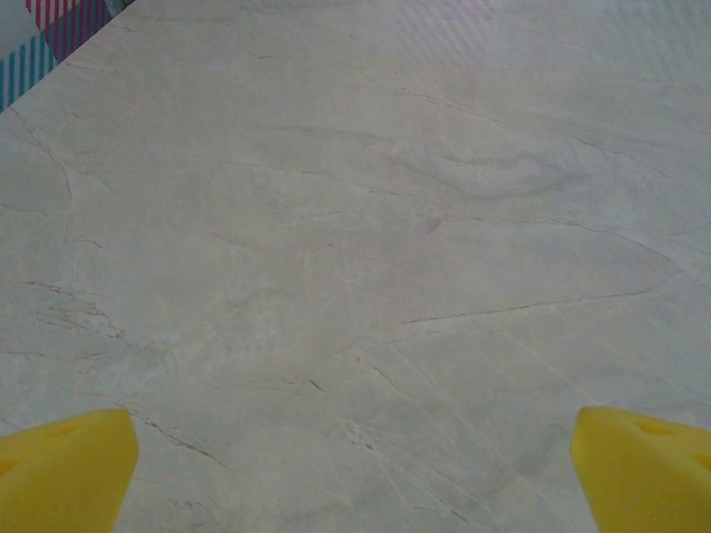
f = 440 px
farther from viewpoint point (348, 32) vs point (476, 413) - point (348, 32)
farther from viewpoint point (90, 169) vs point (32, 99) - point (32, 99)
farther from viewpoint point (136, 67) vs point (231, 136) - point (136, 67)
